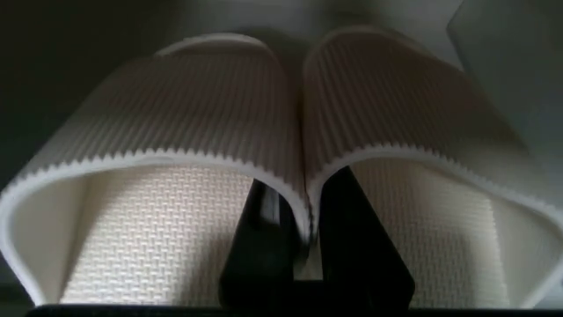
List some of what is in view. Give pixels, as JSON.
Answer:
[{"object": "white slippers", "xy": [202, 114]}]

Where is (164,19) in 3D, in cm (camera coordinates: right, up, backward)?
(-10.5, 12.6, -26.1)

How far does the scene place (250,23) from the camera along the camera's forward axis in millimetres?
261

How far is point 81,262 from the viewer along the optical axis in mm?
143

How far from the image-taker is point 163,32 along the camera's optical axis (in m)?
0.265

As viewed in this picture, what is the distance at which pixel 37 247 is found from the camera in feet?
0.450

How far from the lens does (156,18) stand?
260 mm

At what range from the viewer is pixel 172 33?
26.7 centimetres

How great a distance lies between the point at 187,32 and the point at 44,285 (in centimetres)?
22.2

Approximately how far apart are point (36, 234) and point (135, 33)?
197 millimetres

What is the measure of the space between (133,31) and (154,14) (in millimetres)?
25

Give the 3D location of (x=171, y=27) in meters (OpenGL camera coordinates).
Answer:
(-0.101, 0.120, -0.265)

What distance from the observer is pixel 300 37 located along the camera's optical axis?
26.6cm

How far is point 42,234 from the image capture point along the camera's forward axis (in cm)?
14.0

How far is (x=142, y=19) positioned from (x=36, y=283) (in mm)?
222
